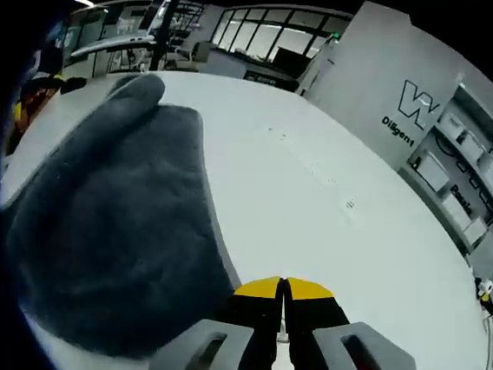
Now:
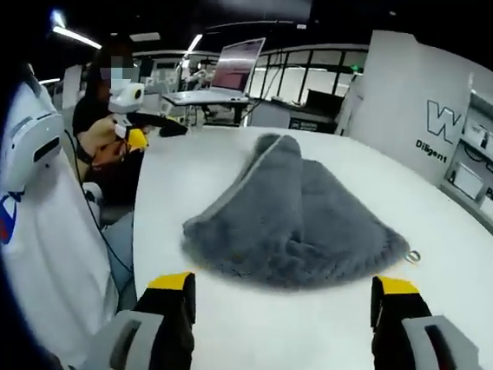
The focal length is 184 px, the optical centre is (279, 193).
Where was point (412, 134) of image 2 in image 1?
[380, 109]
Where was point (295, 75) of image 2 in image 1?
[269, 33]
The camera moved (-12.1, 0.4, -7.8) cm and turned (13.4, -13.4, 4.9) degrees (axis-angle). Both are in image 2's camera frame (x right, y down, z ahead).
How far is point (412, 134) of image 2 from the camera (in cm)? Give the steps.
Same point in image 1: (380, 109)
Lens distortion: too large to triangulate
Depth by eye ≈ 202.9 cm
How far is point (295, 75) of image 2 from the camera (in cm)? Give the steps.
Same point in image 1: (269, 33)
Lens distortion: too large to triangulate
Depth by eye ≈ 439.8 cm
